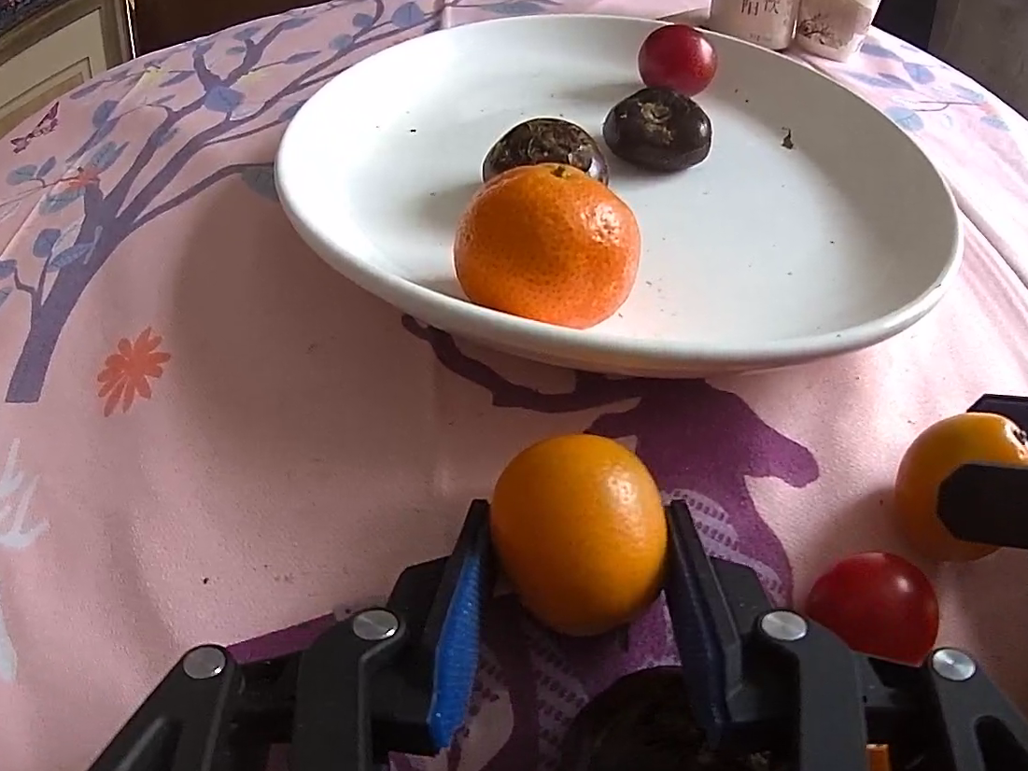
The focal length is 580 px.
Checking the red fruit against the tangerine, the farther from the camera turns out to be the tangerine.
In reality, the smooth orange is 3 centimetres wide.
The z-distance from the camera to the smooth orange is 10 centimetres.
